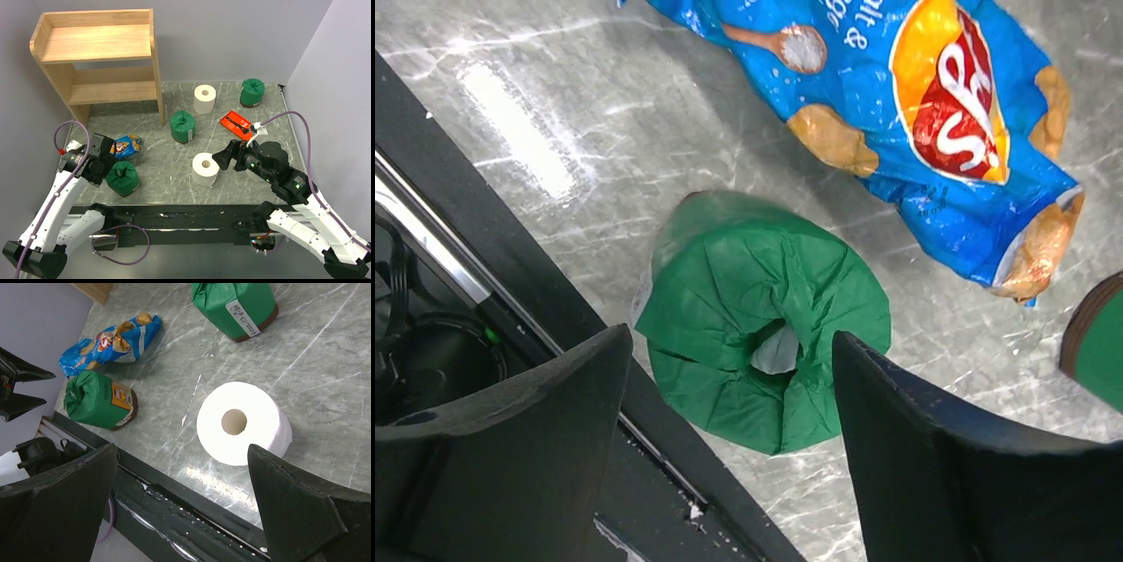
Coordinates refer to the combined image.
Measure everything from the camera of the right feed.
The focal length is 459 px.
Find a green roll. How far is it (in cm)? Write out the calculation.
Pixel: (766, 340)
Endpoints: (704, 428), (808, 221)
Size in pixels = sqrt((808 - 704)**2 + (428 - 221)**2) = 232 px
Real size ~ 10.6 cm
Depth = focal length * real size / size in pixels = 459 * 10.6 / 232 = 21.0 cm
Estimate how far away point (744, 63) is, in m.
0.19
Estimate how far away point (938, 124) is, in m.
0.22
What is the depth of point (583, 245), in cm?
28.1
